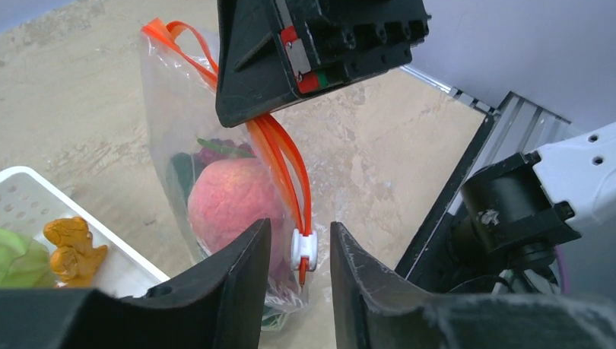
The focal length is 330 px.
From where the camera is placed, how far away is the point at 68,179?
40.6cm

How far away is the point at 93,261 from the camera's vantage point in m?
0.323

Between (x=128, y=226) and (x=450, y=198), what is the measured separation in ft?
1.295

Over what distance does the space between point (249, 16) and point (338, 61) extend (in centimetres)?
5.3

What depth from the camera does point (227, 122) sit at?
0.564 feet

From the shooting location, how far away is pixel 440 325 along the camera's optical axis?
3.1cm

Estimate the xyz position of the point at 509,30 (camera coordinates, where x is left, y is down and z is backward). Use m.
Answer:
(-0.296, -0.212, -0.468)

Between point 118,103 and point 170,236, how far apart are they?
0.758 feet

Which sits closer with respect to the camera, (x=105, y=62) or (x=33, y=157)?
(x=33, y=157)

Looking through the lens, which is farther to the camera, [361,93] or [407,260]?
[361,93]

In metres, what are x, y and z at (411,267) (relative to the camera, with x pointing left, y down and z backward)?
(-0.117, 0.105, -0.370)

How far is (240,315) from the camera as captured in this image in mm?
79

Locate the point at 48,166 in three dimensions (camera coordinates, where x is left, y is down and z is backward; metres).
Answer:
(0.325, -0.009, -0.414)

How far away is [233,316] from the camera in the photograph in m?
0.073

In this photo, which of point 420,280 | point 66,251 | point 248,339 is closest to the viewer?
point 248,339

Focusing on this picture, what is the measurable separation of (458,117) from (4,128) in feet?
2.099

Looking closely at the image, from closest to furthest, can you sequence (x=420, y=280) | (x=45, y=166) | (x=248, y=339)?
(x=248, y=339) → (x=420, y=280) → (x=45, y=166)

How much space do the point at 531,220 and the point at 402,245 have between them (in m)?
0.161

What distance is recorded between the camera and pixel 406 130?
479 mm

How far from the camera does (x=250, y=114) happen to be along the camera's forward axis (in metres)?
0.157

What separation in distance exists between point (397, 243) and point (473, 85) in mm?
342

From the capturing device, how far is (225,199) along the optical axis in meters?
0.184
